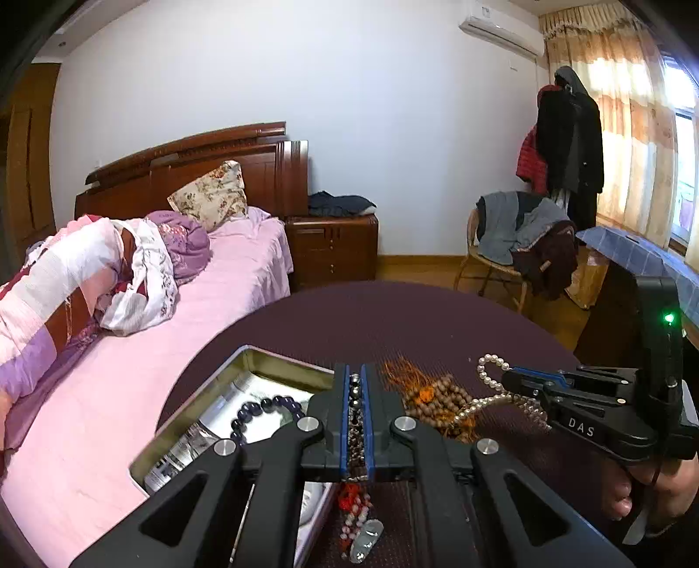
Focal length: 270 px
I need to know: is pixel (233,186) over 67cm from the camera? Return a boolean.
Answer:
true
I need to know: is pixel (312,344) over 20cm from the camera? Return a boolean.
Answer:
true
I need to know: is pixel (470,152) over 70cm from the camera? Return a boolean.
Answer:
true
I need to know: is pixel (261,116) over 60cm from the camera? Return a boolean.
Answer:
true
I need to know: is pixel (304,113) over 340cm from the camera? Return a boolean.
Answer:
false
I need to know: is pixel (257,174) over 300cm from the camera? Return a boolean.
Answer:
false
